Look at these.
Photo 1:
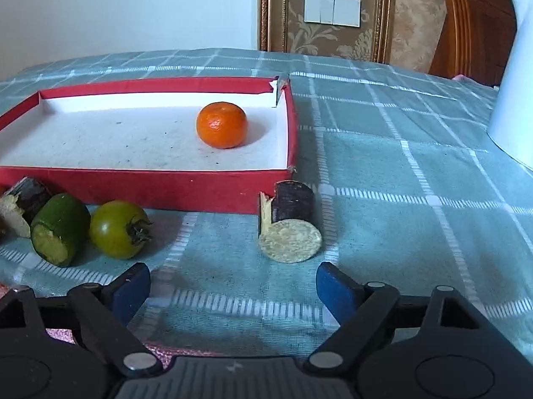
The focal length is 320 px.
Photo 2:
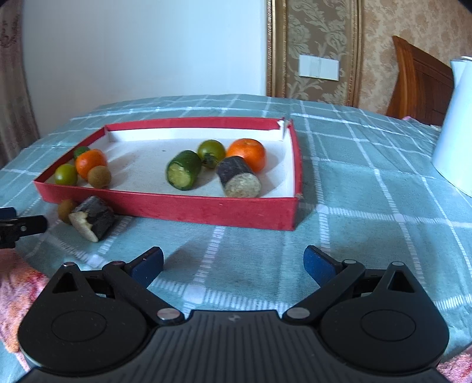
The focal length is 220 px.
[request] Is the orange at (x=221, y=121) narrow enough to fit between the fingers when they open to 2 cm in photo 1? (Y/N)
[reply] N
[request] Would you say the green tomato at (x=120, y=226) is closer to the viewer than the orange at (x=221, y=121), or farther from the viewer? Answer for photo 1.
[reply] closer
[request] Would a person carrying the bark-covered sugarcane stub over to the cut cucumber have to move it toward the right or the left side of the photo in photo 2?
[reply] right
